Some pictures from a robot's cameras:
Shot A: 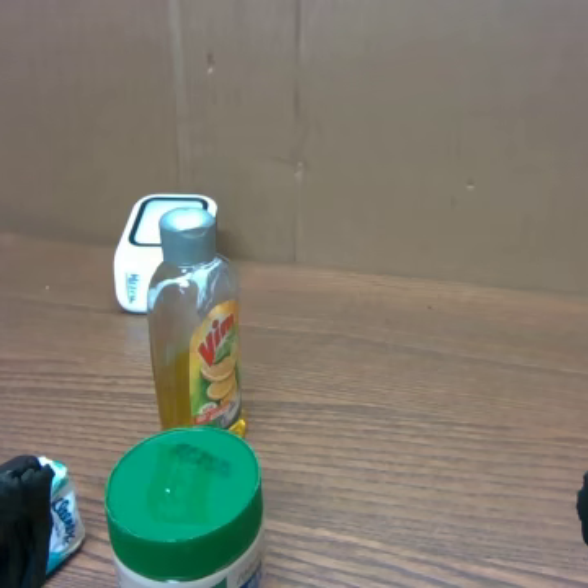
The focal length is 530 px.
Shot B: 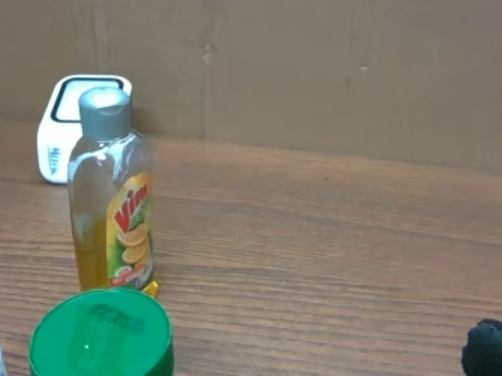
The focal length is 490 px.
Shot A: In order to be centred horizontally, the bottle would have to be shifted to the right.
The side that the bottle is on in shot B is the left.
